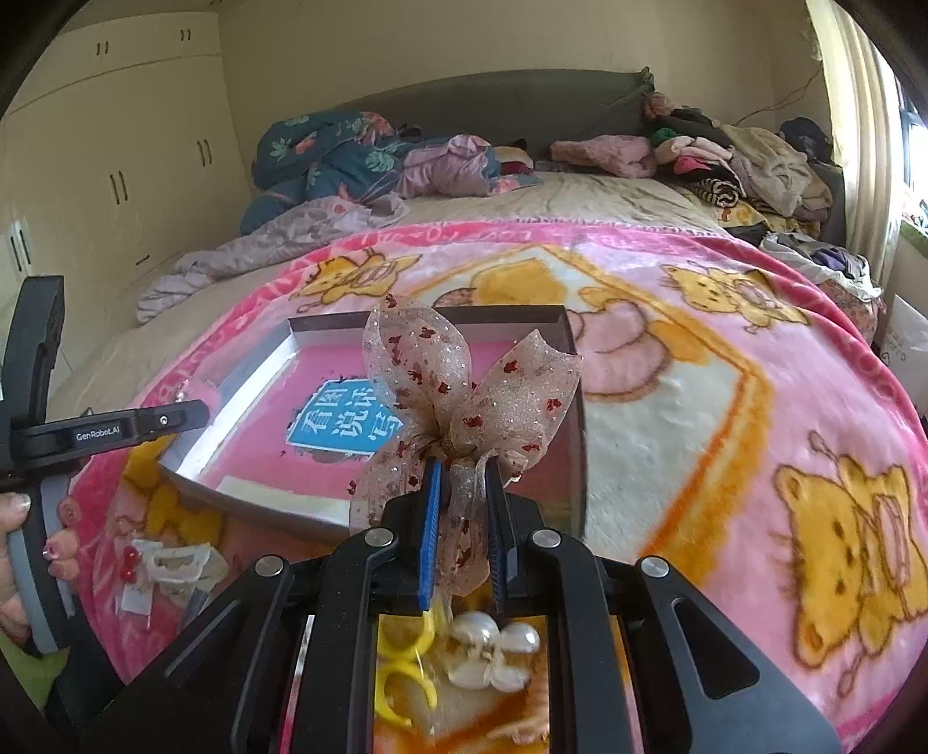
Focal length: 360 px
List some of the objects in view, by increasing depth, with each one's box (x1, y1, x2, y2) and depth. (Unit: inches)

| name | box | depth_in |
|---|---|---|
| white pearl hair clip | [448, 612, 541, 693] | 4.7 |
| yellow hair clip | [377, 608, 436, 661] | 5.1 |
| pink cardboard box | [161, 306, 586, 542] | 11.0 |
| blue floral blanket | [241, 110, 419, 234] | 42.3 |
| pile of clothes | [240, 110, 538, 235] | 42.3 |

